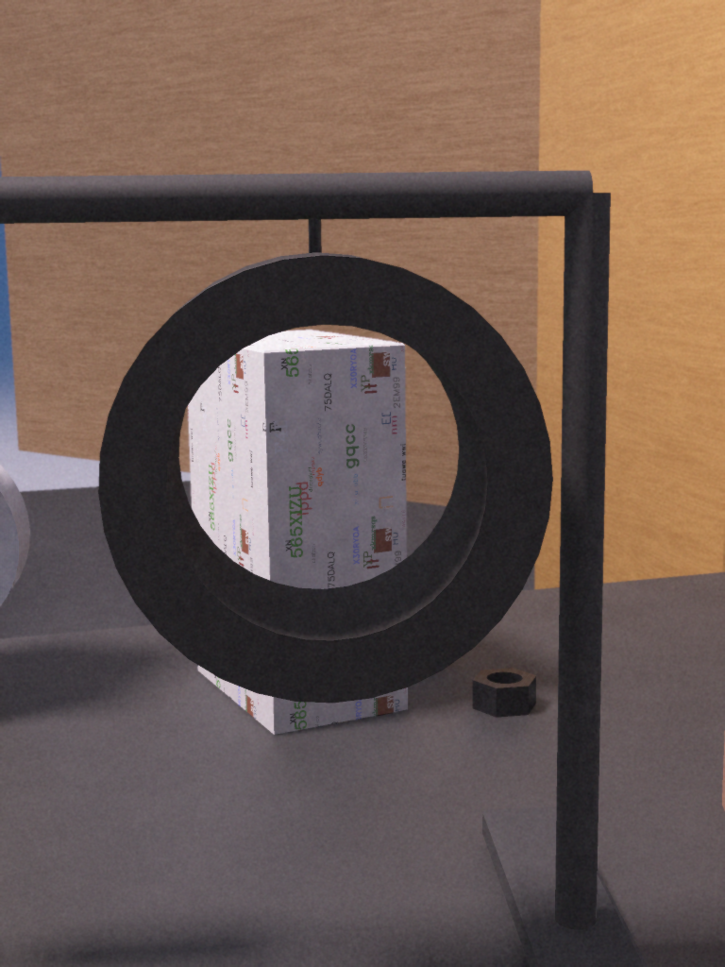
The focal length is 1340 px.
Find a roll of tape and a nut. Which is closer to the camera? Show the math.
Roll of tape: at (379, 612), depth ≈ 34.0 cm
Nut: at (504, 692), depth ≈ 59.1 cm
Compare the depths: 34.0 < 59.1
Closer: roll of tape
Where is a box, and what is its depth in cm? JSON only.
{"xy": [304, 480], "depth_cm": 56.1}
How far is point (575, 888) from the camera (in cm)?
38.7
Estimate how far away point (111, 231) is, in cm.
537.7
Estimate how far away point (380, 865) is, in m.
0.456
